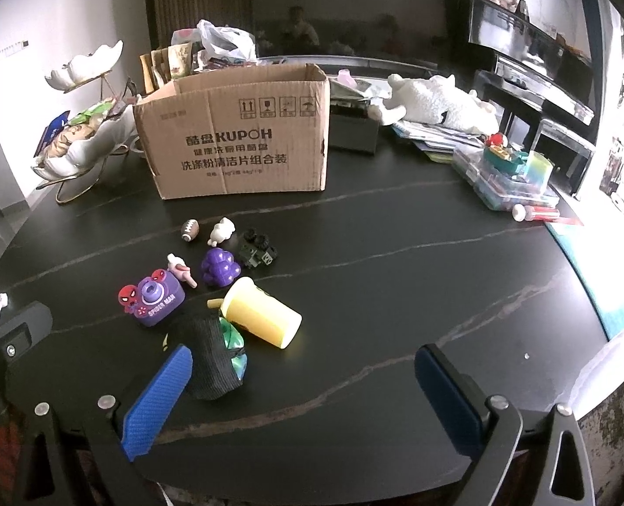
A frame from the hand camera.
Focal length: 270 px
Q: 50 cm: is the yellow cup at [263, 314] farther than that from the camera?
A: No.
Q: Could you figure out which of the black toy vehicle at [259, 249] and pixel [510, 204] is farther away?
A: pixel [510, 204]
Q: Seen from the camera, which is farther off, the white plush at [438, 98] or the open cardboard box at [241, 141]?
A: white plush
